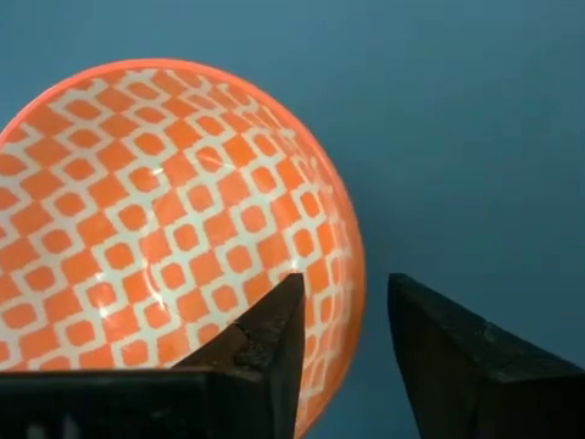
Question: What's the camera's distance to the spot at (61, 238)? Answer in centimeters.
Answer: approximately 13.4cm

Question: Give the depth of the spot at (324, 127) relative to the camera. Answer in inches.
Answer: approximately 7.6in

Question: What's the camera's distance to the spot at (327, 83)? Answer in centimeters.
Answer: approximately 19.8cm

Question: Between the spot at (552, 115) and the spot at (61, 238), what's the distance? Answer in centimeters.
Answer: approximately 21.1cm

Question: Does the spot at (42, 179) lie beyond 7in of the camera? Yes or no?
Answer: no

